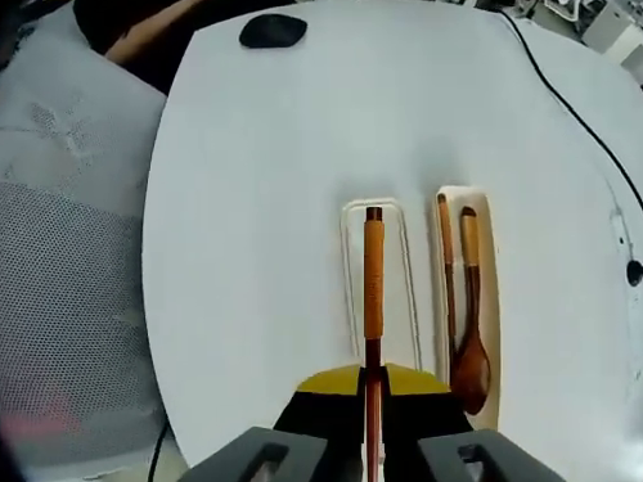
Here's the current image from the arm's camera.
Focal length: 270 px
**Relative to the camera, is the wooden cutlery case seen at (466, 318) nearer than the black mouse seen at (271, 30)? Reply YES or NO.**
YES

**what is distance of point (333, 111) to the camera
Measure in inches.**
Approximately 10.5in

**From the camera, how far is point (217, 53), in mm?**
Approximately 316mm

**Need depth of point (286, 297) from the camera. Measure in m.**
Approximately 0.226m

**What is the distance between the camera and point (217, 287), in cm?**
Approximately 23.4cm

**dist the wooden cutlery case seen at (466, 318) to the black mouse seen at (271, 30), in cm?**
Approximately 41.1cm

